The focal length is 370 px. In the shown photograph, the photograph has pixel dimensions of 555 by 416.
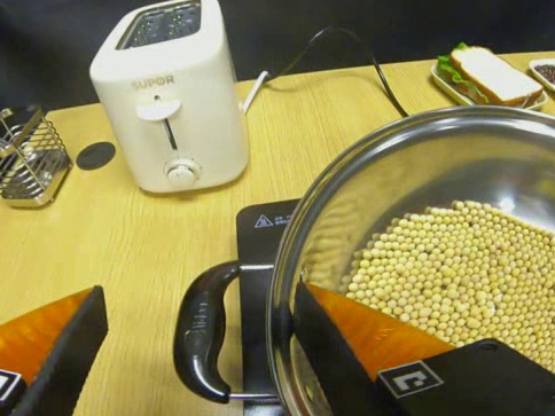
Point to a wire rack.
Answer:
(22, 155)

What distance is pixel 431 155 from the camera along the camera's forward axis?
23.2 cm

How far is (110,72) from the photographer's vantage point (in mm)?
241

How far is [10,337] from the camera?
9.2cm

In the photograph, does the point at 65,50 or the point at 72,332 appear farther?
the point at 65,50

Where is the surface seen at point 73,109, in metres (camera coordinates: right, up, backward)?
(-0.308, 0.163, -0.475)

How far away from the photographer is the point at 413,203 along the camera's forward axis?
0.25 meters

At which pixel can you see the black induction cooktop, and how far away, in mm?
(262,230), 263 mm

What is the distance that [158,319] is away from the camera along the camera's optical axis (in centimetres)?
26.5

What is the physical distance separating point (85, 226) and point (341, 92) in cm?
36.7

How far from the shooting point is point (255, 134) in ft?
1.36

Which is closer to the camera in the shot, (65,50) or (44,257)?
(44,257)

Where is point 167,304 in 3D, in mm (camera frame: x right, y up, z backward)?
(-82, -90, -274)

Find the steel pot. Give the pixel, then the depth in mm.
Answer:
(462,163), 241 mm

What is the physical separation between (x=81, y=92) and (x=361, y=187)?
1.710ft

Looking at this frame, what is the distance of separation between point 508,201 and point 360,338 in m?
0.20

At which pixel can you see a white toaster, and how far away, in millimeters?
(169, 94), 258 millimeters

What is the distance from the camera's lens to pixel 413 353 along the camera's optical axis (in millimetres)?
103

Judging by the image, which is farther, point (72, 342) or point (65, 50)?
point (65, 50)

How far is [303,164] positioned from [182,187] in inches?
4.94

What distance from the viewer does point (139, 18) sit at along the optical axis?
0.33m
